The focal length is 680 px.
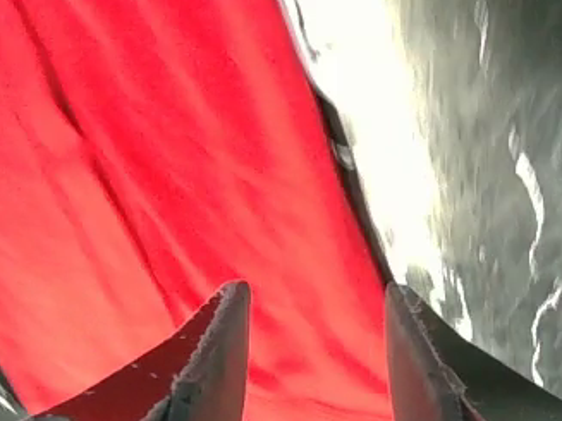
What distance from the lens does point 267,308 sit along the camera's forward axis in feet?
0.957

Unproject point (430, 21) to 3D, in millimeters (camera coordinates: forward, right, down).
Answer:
(206, 46, -59)

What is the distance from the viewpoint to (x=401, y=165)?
0.766 feet

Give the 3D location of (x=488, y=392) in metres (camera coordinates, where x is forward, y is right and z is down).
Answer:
(0.084, 0.026, 0.023)

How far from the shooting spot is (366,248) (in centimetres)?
25.6

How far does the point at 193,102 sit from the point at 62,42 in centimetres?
6.0

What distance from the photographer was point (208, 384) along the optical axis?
0.097 meters

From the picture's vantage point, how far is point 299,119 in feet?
0.795

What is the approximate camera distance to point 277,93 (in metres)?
0.242

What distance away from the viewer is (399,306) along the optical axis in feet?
0.415

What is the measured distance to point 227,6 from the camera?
0.760 ft

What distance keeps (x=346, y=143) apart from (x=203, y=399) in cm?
15.9

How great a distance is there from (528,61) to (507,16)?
0.048ft

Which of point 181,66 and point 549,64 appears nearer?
point 549,64

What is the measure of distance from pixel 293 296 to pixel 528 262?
98 millimetres

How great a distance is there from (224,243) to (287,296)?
0.035 meters

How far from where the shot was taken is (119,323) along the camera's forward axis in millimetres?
342

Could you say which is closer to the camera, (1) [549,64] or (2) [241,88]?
(1) [549,64]

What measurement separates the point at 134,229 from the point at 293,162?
92 mm

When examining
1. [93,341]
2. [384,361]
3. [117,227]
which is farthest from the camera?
[93,341]

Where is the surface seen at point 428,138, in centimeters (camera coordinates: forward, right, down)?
(22.4, 5.0, -2.4)

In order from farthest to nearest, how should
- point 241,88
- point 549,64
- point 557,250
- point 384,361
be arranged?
1. point 384,361
2. point 241,88
3. point 557,250
4. point 549,64

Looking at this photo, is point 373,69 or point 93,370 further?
point 93,370
